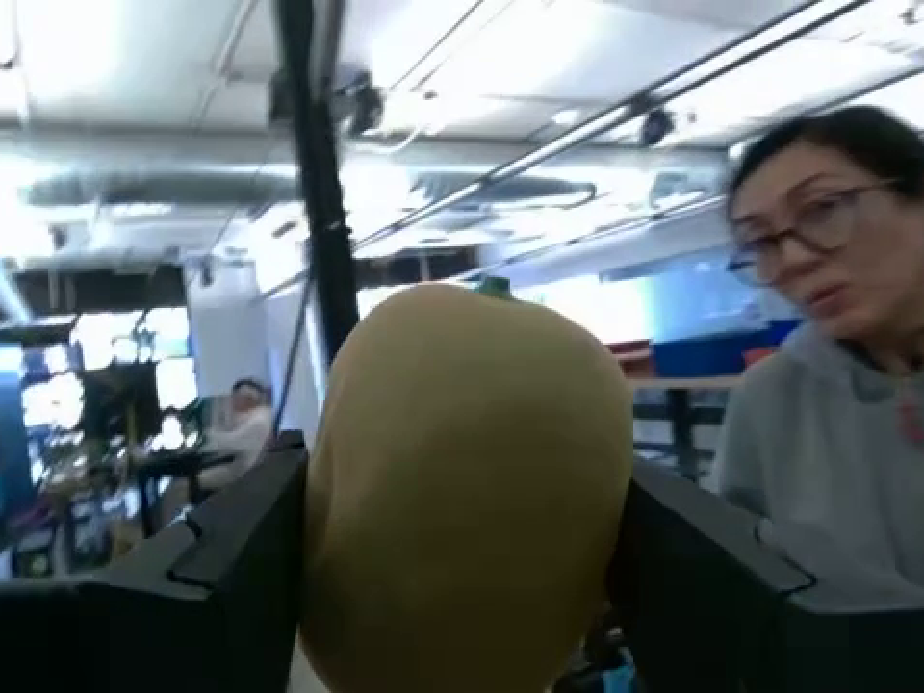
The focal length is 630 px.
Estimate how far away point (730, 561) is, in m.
0.07
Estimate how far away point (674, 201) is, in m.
5.08
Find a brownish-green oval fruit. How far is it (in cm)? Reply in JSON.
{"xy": [470, 464], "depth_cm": 8.2}
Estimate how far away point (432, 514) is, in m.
0.08
